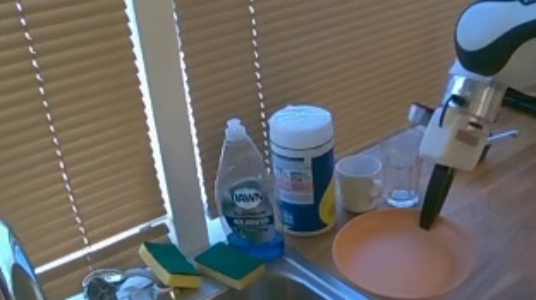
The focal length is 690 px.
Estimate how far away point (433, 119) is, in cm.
92.3
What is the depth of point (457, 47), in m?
0.861
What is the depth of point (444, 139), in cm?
91.4
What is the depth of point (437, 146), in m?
0.916
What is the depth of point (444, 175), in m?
0.991
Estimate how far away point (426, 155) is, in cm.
92.1
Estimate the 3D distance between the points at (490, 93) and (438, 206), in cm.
17.9
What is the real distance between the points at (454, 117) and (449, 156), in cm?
5.9
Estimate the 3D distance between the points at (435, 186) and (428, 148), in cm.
9.6
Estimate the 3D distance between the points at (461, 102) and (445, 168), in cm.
9.8
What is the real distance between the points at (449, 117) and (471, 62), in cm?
9.2
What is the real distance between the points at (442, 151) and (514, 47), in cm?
16.9
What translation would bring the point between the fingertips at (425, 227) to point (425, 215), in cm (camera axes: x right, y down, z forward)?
-0.1, -1.8, -1.0
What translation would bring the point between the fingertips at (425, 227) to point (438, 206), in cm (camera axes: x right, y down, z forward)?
1.9, -3.1, -1.3
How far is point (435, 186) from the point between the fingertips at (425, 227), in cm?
6.7
